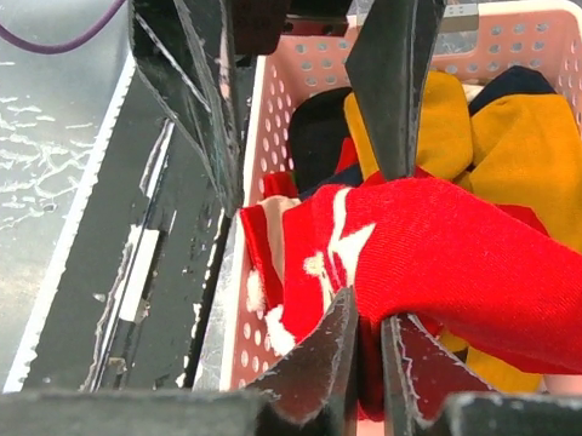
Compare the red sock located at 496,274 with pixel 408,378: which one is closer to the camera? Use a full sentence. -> Comparing the red sock located at 496,274 and pixel 408,378, the smaller distance from the camera belongs to pixel 408,378.
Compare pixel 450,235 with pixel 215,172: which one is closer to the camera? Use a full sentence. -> Comparing pixel 450,235 and pixel 215,172, the smaller distance from the camera belongs to pixel 450,235.
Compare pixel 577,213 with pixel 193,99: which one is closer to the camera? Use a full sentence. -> Comparing pixel 577,213 and pixel 193,99, the smaller distance from the camera belongs to pixel 193,99.
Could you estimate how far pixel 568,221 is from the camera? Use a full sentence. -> The z-distance from the camera to pixel 568,221 is 0.274 meters.
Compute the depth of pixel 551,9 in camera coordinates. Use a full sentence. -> The camera sees pixel 551,9 at a depth of 0.313 meters.
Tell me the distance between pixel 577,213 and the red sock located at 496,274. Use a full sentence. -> A string stretched from pixel 577,213 to the red sock located at 496,274 would measure 0.191 meters.
